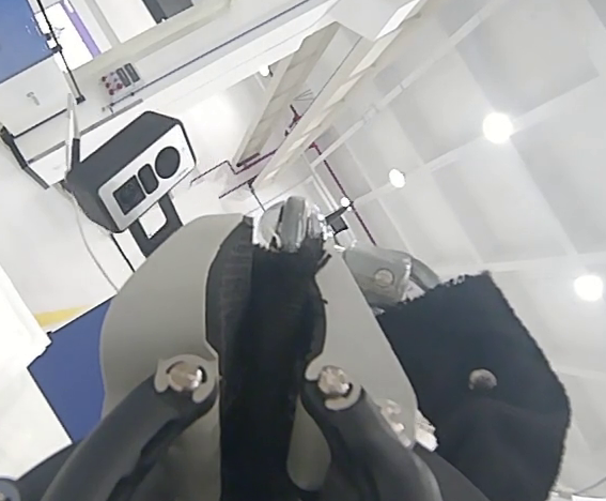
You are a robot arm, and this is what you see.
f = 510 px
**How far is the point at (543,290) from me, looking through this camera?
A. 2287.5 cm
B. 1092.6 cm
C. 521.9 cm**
C.

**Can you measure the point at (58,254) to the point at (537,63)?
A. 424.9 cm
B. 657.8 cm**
A.

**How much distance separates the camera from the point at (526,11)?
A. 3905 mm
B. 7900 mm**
A.

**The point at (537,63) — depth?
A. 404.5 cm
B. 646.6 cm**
A.

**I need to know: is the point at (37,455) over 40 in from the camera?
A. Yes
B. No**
B.

